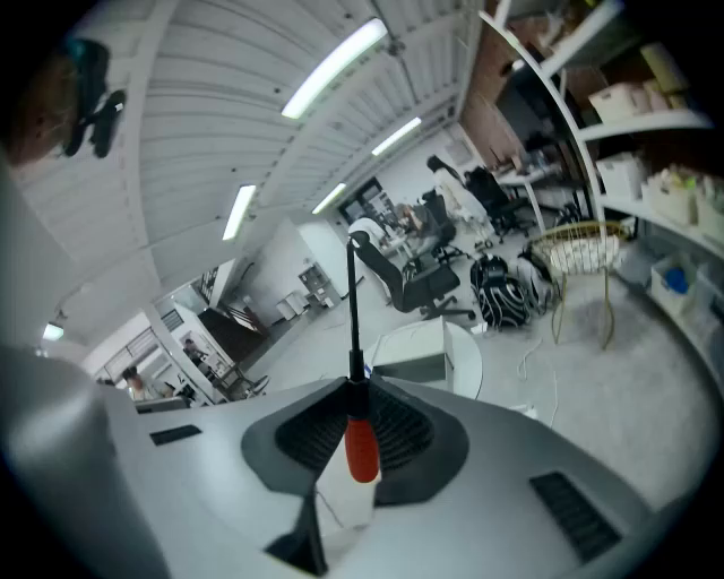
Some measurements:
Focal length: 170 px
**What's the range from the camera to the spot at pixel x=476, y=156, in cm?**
About 317.6 cm.

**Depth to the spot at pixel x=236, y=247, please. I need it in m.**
About 3.341 m.

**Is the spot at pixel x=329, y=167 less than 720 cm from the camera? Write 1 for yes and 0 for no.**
1

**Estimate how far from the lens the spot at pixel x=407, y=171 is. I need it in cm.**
About 397.9 cm.

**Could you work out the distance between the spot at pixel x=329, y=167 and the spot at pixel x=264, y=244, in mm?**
About 2758 mm.

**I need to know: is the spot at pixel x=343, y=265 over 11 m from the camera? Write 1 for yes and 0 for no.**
0

